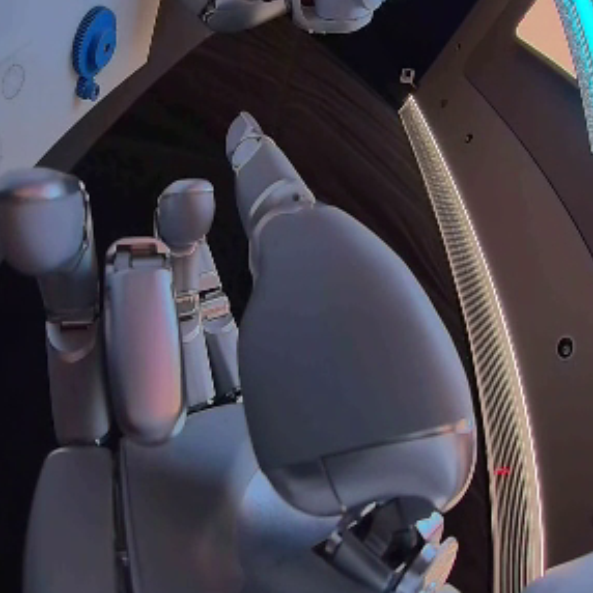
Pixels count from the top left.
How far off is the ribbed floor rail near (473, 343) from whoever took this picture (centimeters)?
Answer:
The ribbed floor rail near (473, 343) is at a depth of 149.2 cm.
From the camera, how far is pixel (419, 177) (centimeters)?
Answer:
The distance between the lens and pixel (419, 177) is 210.0 cm.
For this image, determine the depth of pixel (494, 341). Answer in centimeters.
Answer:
The distance from the camera to pixel (494, 341) is 137.7 cm.
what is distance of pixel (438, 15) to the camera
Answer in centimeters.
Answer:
From the lens, pixel (438, 15) is about 190.0 cm away.
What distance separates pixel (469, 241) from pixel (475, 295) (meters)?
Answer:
Pixel (469, 241) and pixel (475, 295) sit about 0.304 m from each other.
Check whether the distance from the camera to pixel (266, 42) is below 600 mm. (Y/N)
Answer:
N
